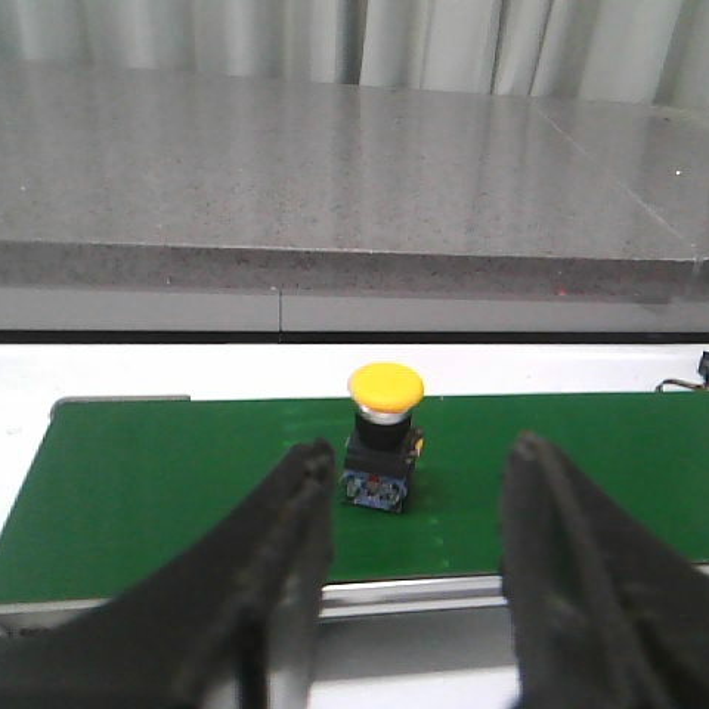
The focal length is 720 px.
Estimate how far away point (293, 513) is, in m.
0.092
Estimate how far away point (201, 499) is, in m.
0.381
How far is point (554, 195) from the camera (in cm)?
78.1
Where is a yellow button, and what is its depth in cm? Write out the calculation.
Location: (387, 387)
Endpoints: (349, 388), (423, 388)
Apparent size = 423 − 349 = 74 px
Real size ≈ 3.8 cm
Distance = focal length × real size / apparent size = 720 × 3.8 / 74 = 37.0 cm
